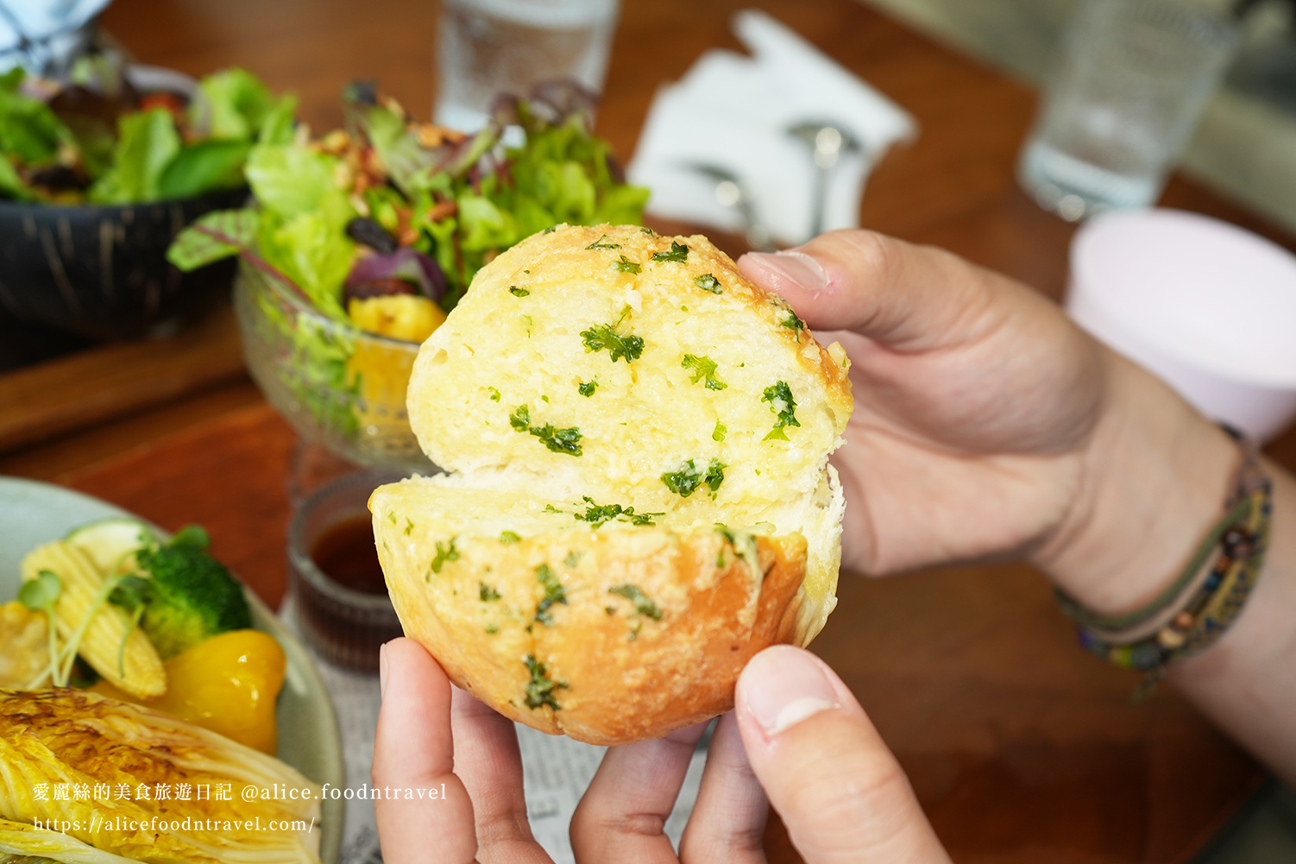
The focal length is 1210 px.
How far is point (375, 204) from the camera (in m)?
0.37
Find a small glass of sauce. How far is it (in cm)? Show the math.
Pixel: (340, 572)
Opposite edges: (332, 482), (350, 668)
Size in the image = √((350 - 332)² + (668 - 482)²) = 187 px
True size ≈ 5.1 cm
Depth = focal length × true size / size in the image = 1210 × 5.1 / 187 = 33.0 cm
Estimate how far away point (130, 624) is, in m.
0.28
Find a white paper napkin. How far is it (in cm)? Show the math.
Pixel: (759, 136)
Opposite edges: (635, 154), (908, 113)
Size in the image = √((908 - 635)² + (154 - 113)²) = 276 px
True size ≈ 12.3 cm
Depth = focal length × true size / size in the image = 1210 × 12.3 / 276 = 53.9 cm
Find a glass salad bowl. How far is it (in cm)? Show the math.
Pixel: (328, 375)
Opposite edges: (235, 284), (434, 471)
Size in the image = √((434 - 235)² + (471 - 284)²) = 273 px
True size ≈ 7.6 cm
Depth = focal length × true size / size in the image = 1210 × 7.6 / 273 = 33.7 cm
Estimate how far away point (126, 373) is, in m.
0.39
